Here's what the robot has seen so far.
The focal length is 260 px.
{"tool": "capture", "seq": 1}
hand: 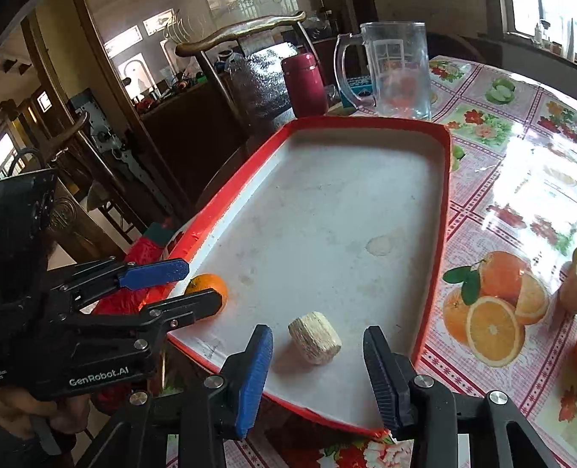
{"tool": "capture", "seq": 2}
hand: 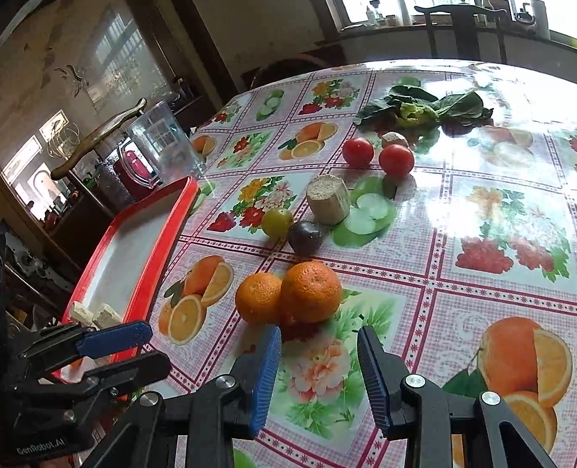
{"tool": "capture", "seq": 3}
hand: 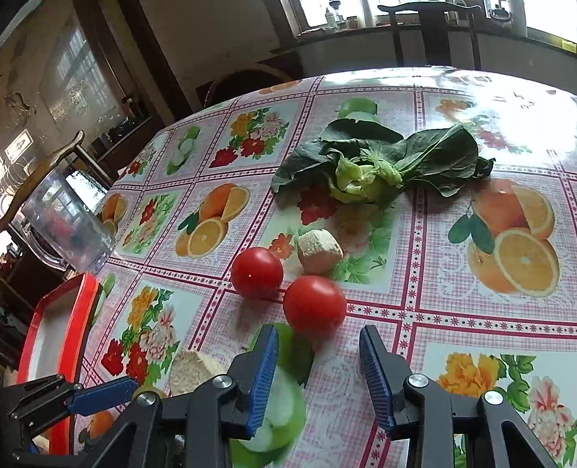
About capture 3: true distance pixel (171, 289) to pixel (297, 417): 14.8 centimeters
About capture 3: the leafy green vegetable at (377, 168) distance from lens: 15.9 centimeters
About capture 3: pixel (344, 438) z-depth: 8.9 centimeters
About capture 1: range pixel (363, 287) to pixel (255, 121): 66.2 centimeters
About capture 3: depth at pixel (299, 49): 119.5 centimeters
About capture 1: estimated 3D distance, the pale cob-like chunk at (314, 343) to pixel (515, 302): 14.0 centimeters
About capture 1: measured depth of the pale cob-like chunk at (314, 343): 13.2 centimeters
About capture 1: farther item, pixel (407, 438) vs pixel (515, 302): Pixel (515, 302)
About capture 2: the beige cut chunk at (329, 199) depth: 19.7 centimeters
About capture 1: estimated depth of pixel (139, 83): 96.1 centimeters
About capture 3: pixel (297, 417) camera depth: 10.3 centimeters
